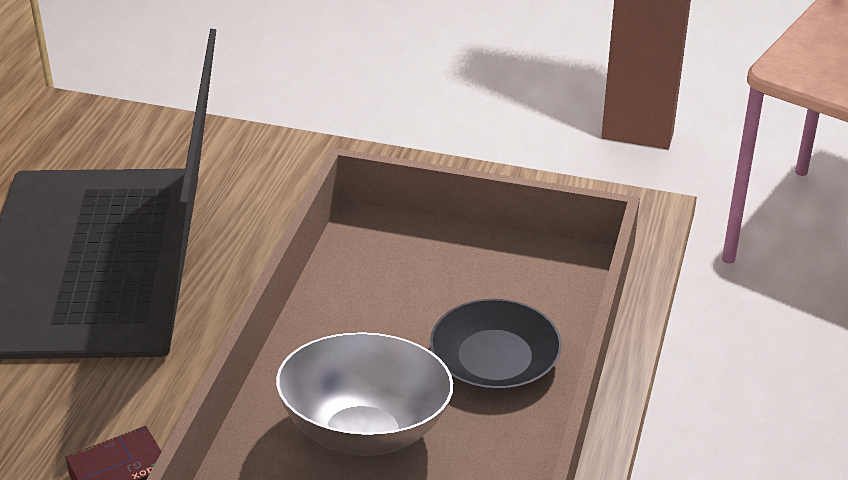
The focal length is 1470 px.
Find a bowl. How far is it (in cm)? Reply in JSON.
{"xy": [364, 392], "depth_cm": 163.0}
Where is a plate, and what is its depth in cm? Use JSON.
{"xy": [496, 343], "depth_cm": 170.6}
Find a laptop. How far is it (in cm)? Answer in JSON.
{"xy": [97, 255], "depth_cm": 182.2}
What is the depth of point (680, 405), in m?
2.768
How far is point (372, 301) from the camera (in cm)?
176.9
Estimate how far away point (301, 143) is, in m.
2.032
